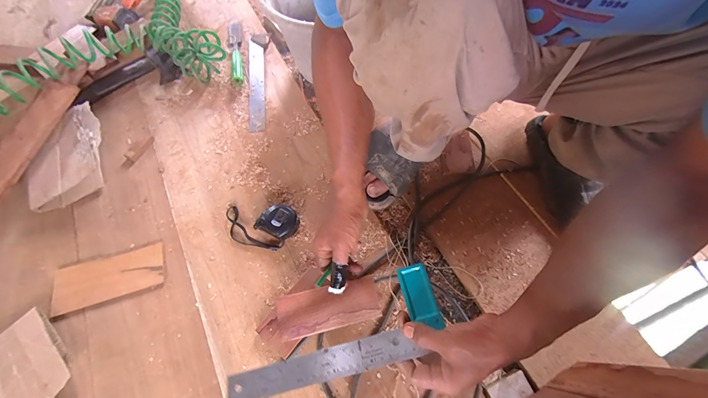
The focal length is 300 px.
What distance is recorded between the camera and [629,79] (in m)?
0.330

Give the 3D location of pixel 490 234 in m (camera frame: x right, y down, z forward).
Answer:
(0.245, 0.064, 0.548)

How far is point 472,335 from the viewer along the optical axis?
1.116 feet

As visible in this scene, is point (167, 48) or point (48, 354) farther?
point (167, 48)

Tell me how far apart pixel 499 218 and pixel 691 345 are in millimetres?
480

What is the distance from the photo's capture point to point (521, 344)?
0.324m

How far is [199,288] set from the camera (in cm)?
51.9

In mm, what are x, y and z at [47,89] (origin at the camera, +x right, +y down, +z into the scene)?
(-604, -216, 601)

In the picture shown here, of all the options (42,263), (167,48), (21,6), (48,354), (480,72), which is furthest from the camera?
(21,6)

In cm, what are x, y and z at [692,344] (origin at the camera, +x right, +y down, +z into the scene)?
(67.5, 28.9, 60.7)

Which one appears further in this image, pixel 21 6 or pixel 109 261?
pixel 21 6

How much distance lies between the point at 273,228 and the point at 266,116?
0.940 feet

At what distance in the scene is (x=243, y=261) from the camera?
1.769 ft

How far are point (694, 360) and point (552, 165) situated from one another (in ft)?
1.535

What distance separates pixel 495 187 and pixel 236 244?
49.9cm

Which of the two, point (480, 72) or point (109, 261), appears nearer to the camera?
point (480, 72)

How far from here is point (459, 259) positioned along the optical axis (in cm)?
53.1

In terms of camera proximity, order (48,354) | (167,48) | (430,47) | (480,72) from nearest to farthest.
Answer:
(430,47), (480,72), (48,354), (167,48)

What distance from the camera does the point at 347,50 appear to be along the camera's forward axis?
0.376m

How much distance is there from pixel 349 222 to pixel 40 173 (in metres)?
0.603

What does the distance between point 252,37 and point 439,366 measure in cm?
83.2

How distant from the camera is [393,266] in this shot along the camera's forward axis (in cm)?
53.1

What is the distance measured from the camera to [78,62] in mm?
644
